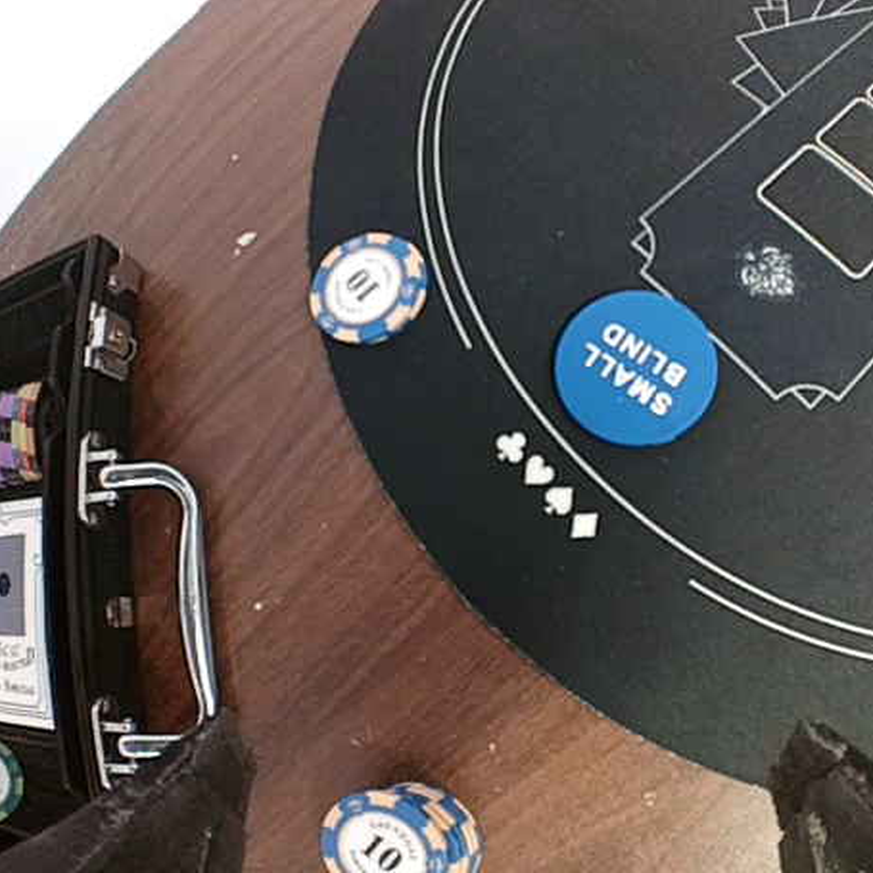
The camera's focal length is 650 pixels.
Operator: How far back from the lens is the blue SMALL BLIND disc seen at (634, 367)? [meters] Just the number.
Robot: 0.188
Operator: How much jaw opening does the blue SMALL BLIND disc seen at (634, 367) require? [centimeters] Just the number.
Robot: 5.0
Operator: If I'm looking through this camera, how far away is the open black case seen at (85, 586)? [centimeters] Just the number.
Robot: 18.9
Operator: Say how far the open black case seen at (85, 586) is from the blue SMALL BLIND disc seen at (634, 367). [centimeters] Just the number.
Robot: 19.9
